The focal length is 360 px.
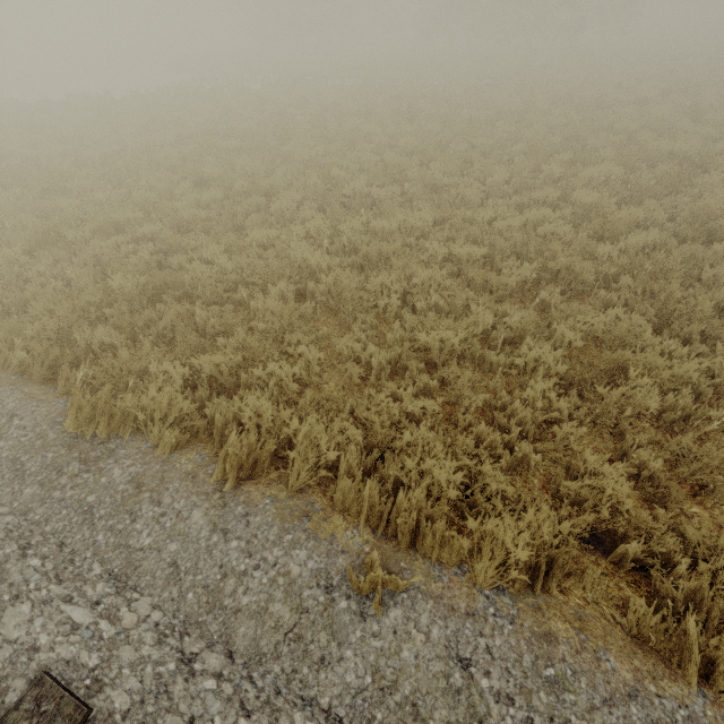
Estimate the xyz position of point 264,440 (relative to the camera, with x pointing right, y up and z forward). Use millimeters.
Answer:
(-1029, -827, 3807)

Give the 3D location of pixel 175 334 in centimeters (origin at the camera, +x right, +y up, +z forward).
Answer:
(-279, 42, 543)

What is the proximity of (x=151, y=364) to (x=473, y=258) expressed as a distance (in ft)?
17.4

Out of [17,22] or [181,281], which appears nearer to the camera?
[181,281]

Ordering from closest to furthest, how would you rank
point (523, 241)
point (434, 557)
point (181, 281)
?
point (434, 557) < point (181, 281) < point (523, 241)

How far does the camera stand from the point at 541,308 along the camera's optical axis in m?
5.97

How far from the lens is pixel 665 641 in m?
2.58

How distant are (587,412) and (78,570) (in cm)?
530

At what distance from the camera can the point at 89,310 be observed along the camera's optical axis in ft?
19.4

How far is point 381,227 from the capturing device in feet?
24.2

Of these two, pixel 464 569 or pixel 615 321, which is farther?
pixel 615 321

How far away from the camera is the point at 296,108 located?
17.0 m

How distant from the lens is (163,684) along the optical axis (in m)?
2.23

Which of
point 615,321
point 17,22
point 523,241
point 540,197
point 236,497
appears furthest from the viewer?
point 17,22

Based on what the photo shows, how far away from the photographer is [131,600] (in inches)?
104

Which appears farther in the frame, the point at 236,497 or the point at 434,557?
the point at 236,497

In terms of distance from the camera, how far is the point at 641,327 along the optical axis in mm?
5223

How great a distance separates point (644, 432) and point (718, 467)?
2.30ft

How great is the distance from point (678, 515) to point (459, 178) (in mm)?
8689

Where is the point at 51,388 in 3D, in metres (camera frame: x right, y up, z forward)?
(-3.98, -0.34, 4.64)
